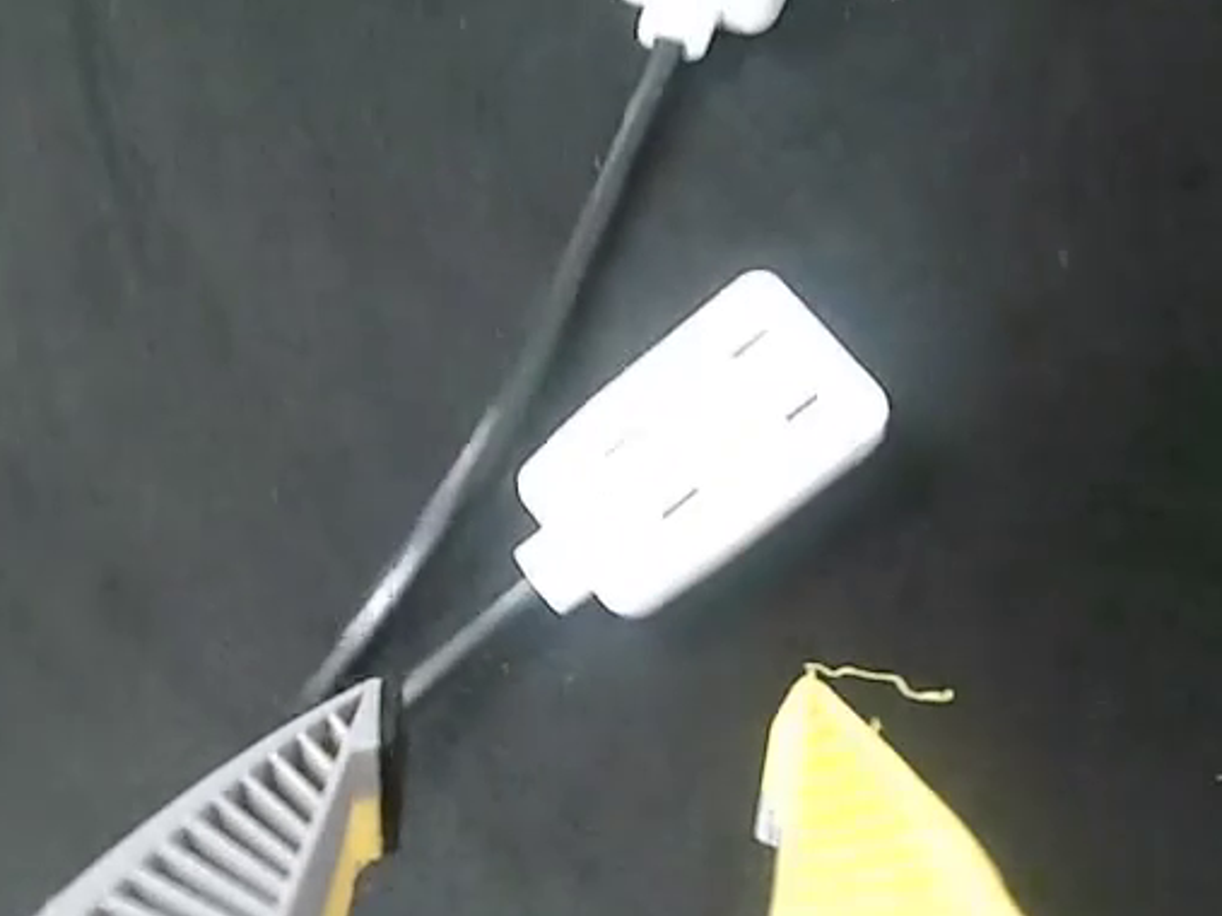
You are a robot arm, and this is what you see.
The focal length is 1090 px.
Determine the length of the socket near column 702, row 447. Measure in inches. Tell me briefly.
Estimated 2.3 inches.
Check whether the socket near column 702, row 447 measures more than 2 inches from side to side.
no
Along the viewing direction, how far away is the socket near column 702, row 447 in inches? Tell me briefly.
Around 6.2 inches.
